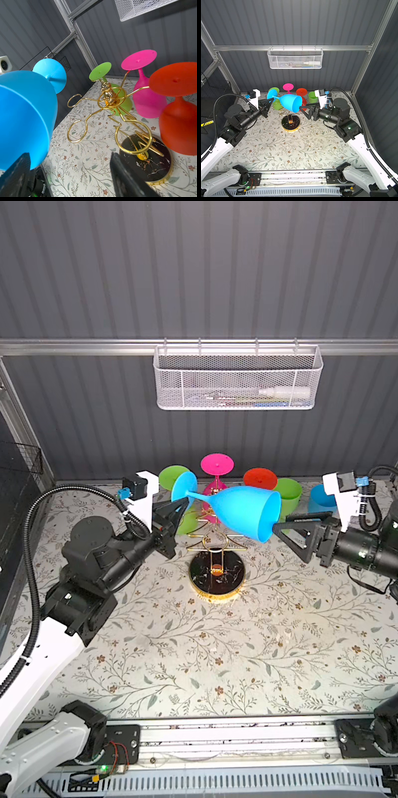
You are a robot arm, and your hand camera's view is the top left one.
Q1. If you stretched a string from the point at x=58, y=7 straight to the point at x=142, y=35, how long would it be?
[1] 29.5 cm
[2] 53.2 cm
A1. 2

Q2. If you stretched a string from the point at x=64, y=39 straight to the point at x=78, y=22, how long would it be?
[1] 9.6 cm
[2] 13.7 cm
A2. 2

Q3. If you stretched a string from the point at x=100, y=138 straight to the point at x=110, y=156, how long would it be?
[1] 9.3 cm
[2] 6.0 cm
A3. 1

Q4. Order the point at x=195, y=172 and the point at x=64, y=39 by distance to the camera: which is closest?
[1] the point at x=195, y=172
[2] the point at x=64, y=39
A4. 1

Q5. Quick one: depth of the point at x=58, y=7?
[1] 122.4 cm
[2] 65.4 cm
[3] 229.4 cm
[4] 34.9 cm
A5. 2

